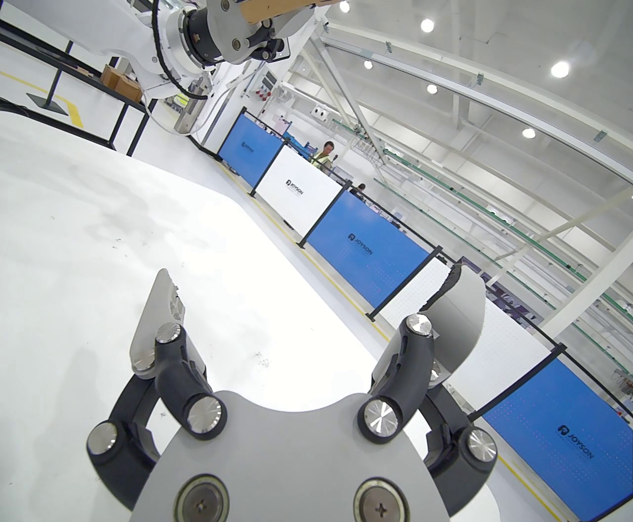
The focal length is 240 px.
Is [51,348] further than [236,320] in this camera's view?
No

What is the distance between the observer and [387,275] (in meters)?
2.975

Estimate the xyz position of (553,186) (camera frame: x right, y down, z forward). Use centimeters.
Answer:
(445.7, -119.5, 376.7)

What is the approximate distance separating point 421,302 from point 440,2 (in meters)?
3.970

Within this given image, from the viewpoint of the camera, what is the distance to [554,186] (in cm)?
375.0

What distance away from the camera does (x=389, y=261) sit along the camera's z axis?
9.744 ft

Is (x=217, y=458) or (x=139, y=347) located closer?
(x=217, y=458)

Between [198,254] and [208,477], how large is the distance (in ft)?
1.331

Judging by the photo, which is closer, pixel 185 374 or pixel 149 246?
pixel 185 374

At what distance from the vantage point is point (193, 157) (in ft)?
10.914

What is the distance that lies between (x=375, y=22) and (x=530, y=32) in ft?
8.213

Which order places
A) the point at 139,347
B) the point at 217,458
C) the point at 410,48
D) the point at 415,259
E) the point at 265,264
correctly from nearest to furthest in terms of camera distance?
the point at 217,458
the point at 139,347
the point at 265,264
the point at 415,259
the point at 410,48

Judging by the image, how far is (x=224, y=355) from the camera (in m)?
0.288

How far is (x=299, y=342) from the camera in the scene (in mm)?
401

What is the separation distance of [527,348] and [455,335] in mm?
3163

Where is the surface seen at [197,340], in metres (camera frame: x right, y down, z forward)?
(-0.119, 0.100, 0.282)

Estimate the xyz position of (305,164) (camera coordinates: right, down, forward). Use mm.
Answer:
(87, -1382, 3656)

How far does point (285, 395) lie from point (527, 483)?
344.8 centimetres

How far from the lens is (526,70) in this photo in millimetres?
2816

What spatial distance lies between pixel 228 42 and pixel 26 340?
34.7cm

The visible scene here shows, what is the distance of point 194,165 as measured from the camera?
3057 millimetres

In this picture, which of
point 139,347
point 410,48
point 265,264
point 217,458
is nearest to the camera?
point 217,458

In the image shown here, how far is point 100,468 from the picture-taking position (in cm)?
6.1
